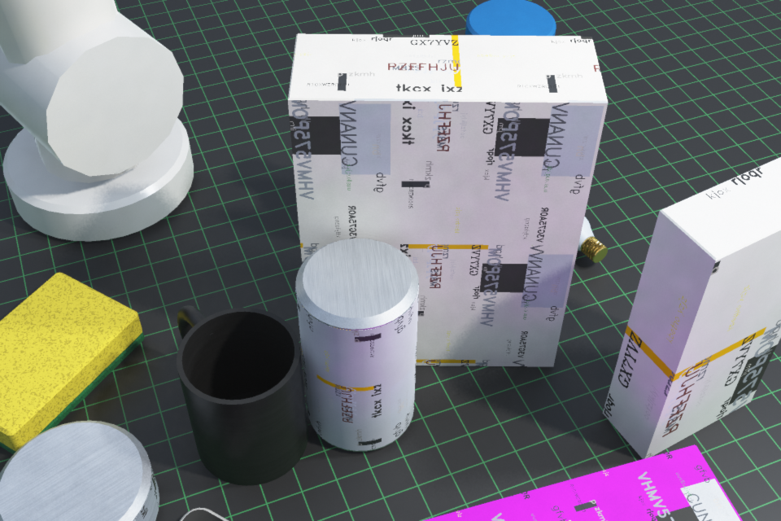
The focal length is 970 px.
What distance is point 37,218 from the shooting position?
696mm

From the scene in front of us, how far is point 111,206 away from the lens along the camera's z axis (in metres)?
0.68

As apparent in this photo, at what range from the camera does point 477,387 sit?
0.62 metres

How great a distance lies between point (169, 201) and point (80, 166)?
3.17 inches

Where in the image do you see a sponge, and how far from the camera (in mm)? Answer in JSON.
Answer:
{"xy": [58, 354], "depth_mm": 600}

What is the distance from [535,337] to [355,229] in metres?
0.14

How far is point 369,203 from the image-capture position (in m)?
0.53

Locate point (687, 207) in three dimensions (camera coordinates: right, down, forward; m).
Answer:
(0.147, -0.026, 0.479)

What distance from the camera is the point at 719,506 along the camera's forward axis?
1.718ft

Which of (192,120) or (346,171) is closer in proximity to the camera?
(346,171)

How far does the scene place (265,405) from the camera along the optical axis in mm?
517

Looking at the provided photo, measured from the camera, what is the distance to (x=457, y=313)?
0.59 metres

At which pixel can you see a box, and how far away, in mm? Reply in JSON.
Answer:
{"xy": [701, 313], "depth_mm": 484}

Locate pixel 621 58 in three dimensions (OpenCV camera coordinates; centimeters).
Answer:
(20.8, -18.1, 86.9)

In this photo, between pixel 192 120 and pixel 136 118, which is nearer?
pixel 136 118

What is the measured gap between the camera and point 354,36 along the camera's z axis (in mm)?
513

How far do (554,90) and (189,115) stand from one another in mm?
414

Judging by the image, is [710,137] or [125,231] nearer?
[125,231]

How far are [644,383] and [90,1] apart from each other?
0.41 meters
